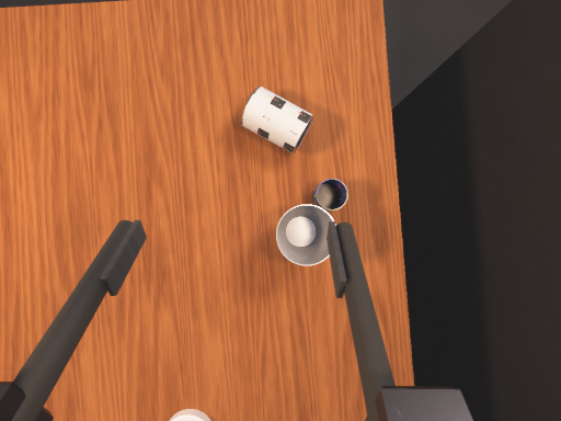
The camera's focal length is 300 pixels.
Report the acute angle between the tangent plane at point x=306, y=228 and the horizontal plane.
0 degrees
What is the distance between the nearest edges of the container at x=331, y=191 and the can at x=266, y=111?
0.069 meters
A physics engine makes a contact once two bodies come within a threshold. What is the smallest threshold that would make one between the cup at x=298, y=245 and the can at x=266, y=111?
0.098 meters
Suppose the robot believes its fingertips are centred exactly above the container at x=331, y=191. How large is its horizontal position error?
0.120 meters
